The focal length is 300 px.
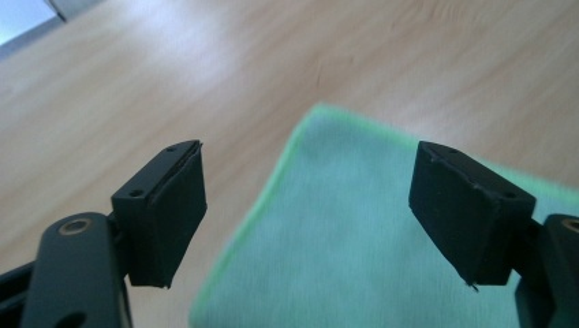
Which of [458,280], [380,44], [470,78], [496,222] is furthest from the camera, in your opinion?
[380,44]

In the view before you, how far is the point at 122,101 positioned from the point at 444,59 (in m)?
0.21

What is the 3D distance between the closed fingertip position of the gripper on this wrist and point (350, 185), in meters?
0.05

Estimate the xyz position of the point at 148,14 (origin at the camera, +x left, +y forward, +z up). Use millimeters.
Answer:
(118, 245, 125)

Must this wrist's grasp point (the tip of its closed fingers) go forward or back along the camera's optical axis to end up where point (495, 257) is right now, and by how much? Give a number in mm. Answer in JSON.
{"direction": "back", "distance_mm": 41}

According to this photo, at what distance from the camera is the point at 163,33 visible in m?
0.23

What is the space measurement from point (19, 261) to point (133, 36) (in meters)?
0.17

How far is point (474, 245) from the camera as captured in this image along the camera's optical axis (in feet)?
0.24

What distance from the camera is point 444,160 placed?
8.5 centimetres

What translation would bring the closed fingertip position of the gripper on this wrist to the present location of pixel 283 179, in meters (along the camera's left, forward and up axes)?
(0.013, 0.049, -0.006)

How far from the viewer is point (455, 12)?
7.80 inches

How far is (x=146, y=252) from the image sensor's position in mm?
70

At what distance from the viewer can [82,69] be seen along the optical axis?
226mm

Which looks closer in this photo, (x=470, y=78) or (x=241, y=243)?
(x=241, y=243)

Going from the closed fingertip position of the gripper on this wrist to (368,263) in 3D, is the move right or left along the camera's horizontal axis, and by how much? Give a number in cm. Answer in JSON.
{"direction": "right", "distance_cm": 2.6}

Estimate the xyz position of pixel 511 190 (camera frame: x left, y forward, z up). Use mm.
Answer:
(-52, 69, -6)

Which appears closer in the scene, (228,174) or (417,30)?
(228,174)

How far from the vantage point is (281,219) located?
0.495ft

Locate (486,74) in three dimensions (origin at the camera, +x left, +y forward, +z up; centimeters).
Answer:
(-11.6, 17.3, 5.3)

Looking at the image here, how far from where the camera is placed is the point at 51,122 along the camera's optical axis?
205 mm

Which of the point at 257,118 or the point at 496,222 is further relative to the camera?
the point at 257,118

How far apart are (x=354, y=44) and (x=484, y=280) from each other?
0.17m

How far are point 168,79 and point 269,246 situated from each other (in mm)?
139

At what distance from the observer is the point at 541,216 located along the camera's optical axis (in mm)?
135

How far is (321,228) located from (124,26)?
230 mm

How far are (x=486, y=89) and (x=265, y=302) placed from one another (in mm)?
166

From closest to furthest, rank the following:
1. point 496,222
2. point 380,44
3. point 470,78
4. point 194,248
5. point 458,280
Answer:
point 496,222 → point 458,280 → point 194,248 → point 470,78 → point 380,44
